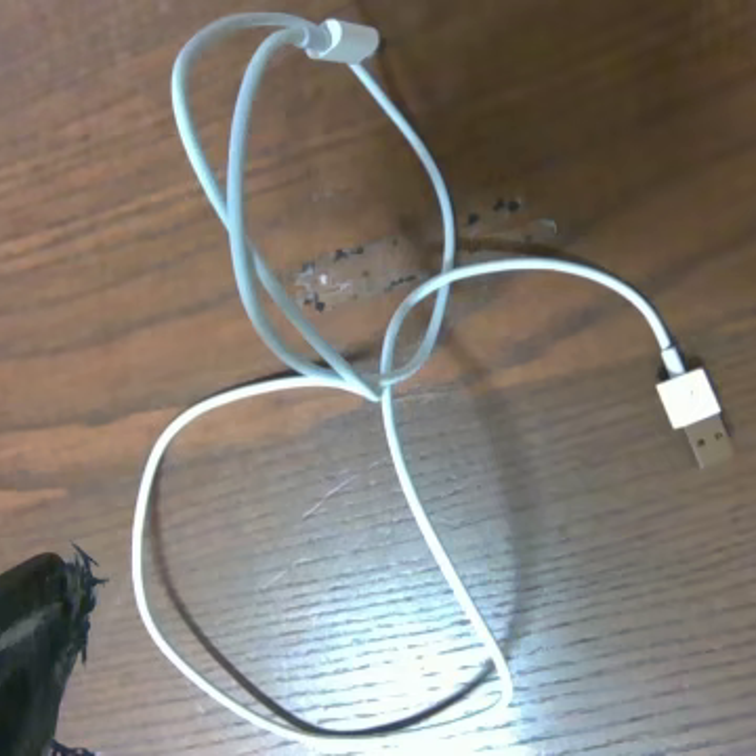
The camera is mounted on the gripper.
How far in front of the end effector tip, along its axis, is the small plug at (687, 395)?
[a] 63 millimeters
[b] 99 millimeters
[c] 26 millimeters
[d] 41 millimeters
[b] 99 millimeters
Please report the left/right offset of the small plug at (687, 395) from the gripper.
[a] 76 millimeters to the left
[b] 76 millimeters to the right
[b] 76 millimeters to the right
